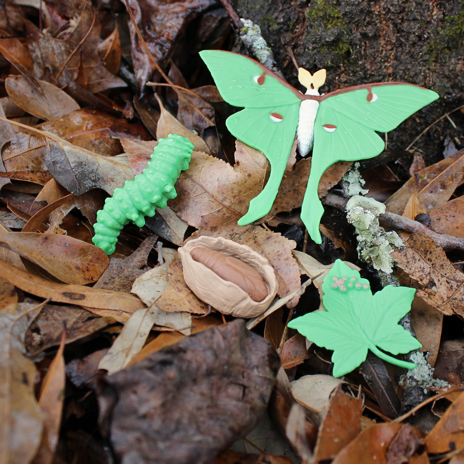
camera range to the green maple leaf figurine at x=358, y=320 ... 21 cm
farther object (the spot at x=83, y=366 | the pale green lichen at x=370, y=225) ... the pale green lichen at x=370, y=225
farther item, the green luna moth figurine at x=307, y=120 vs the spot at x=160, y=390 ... the green luna moth figurine at x=307, y=120
